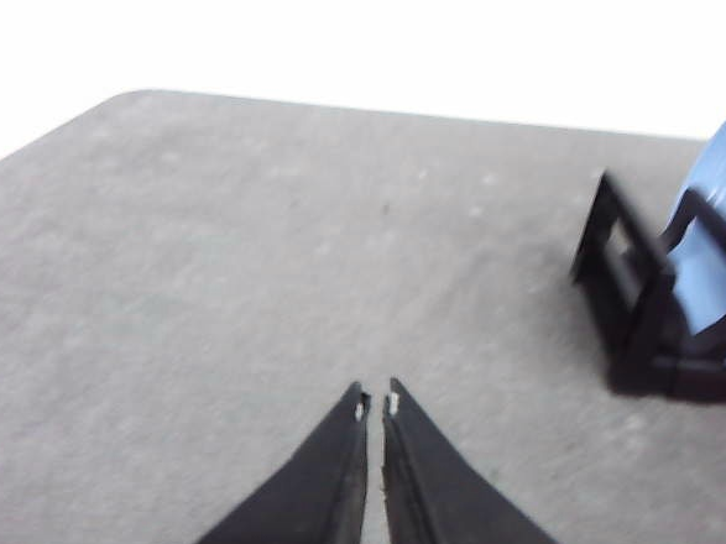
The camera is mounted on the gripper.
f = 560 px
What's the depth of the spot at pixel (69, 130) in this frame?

59.8 centimeters

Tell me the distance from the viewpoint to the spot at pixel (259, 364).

30.8 centimeters

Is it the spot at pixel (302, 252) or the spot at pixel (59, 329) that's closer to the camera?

the spot at pixel (59, 329)

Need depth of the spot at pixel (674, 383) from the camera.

29.6 centimeters

